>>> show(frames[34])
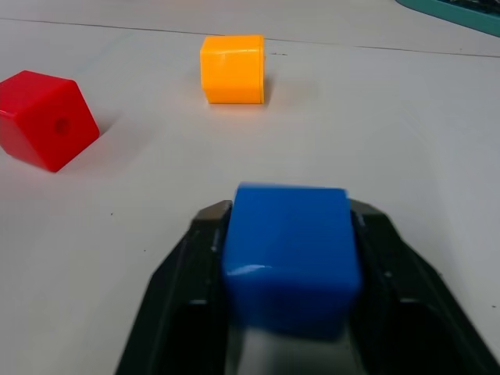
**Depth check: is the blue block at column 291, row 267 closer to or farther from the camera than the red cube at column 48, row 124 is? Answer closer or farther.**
Closer

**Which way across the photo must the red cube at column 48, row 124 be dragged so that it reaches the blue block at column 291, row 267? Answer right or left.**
Right

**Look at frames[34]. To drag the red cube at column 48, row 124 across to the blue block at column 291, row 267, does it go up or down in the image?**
Down

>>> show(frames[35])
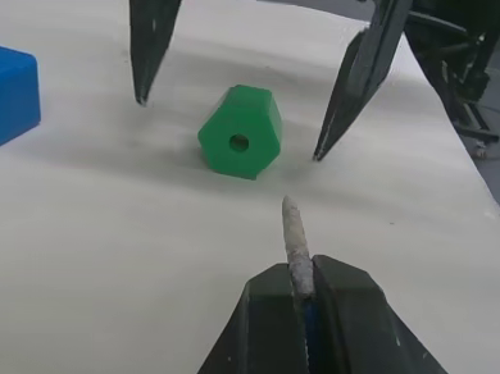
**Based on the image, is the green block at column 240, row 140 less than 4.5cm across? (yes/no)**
Yes

